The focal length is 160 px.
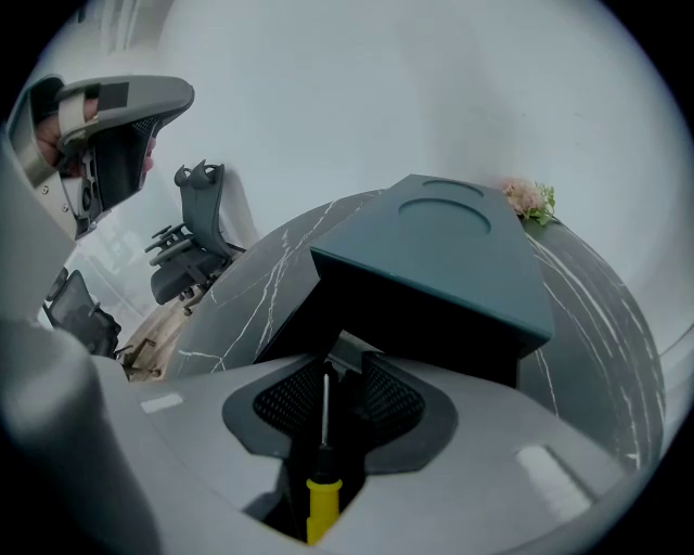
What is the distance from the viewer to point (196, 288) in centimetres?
98.4

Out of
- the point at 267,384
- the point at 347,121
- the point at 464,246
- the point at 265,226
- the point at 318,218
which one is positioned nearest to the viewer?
the point at 267,384

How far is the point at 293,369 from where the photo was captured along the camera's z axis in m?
0.081

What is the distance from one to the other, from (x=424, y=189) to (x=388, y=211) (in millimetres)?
68

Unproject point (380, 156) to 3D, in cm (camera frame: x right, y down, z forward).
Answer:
(10.3, -35.1, 42.2)

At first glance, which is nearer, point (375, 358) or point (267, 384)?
point (267, 384)

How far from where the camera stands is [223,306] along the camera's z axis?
6.45 inches

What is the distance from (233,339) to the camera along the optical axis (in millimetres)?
133

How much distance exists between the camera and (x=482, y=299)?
0.062 metres

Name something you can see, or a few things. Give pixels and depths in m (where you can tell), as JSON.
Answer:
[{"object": "screwdriver", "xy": [322, 456]}, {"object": "teal box", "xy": [434, 255], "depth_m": 0.087}]

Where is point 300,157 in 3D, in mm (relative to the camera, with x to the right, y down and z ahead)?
(-172, -452, 546)

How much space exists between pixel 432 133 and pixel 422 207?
1.244ft

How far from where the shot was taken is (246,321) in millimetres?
148

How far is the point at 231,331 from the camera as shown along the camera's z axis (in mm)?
140

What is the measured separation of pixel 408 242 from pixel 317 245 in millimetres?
58

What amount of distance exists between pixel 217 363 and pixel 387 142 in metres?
0.577

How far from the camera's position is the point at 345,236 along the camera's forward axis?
109mm

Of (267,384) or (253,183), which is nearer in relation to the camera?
(267,384)
